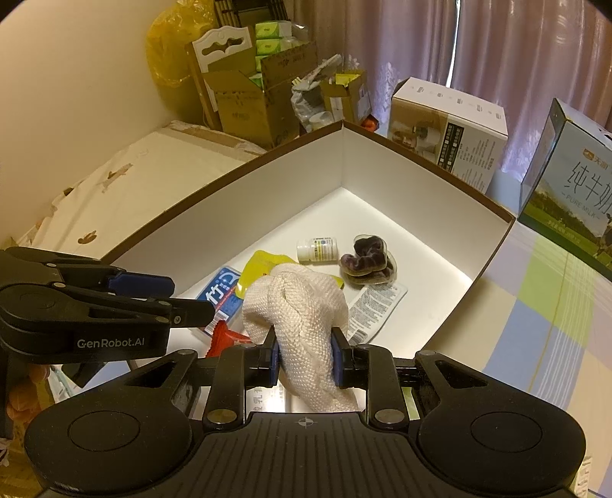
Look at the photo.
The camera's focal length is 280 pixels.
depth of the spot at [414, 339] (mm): 276
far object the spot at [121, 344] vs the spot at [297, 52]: spot at [297, 52]
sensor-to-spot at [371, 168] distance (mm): 344
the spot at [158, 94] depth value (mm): 1103
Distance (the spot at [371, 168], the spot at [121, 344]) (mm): 333
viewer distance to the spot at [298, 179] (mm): 345
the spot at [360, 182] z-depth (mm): 379
